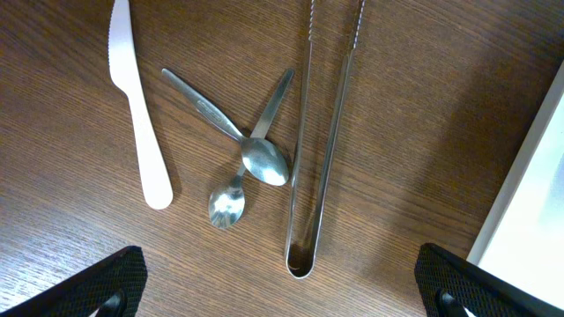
(1) Scanning this photo from bottom to top, which of the white plastic knife at (124, 71) or the slim metal utensil handle at (300, 271) do you reach last?
(a) the slim metal utensil handle
(b) the white plastic knife
Solution: (b)
(2) From this camera angle, which side of the white plastic knife at (124, 71) should you search to find the steel spoon at (263, 158): left or right?
(a) right
(b) left
Solution: (a)
(3) Suppose the steel spoon at (263, 158) slid a tiny bit right within the picture. Would its on-screen distance from the white plastic knife at (124, 71) grow?
(a) yes
(b) no
Solution: (a)
(4) A scan reads the image's pixels row by row starting from the top. Which does it reach first, the long metal handle at (216, 117) or the slim metal utensil handle at (300, 271)?
(a) the slim metal utensil handle
(b) the long metal handle
Solution: (b)
